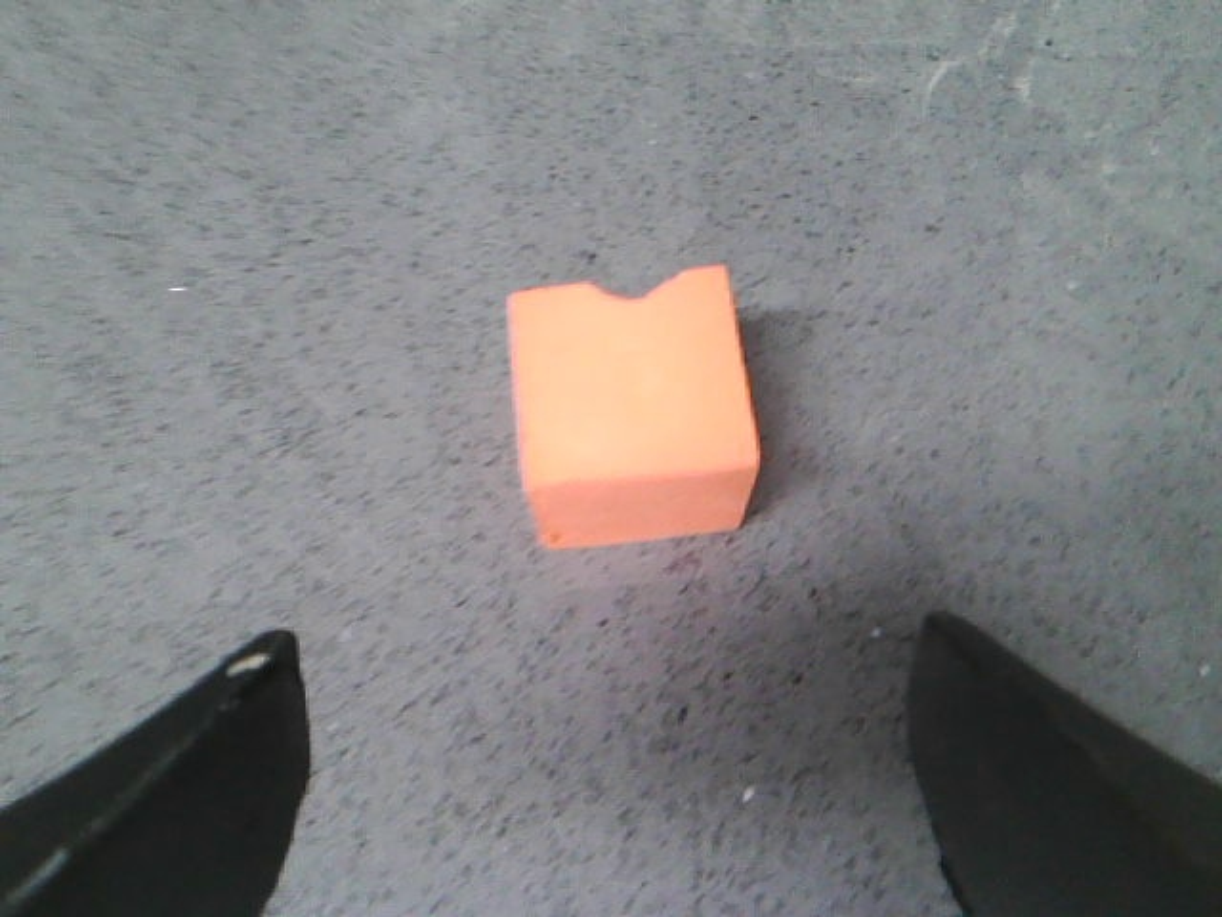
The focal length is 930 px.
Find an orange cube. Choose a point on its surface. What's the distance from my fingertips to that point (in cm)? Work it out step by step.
Where the fingertips would meet: pixel (623, 692), depth ≈ 11.7 cm
Orange cube: pixel (638, 440), depth ≈ 23.7 cm
Ahead = object depth - fingertip depth = 23.7 - 11.7 = 12.0 cm
Right of the fingertips ≈ 0.4 cm
Down from the fingertips ≈ -3.1 cm
Distance = sqrt(ahead^2 + right^2 + down^2) = sqrt(12.0^2 + 0.4^2 + (-3.1)^2) = 12.4 cm
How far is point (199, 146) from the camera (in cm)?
35.4
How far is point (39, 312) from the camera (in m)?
0.33
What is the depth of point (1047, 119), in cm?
34.8
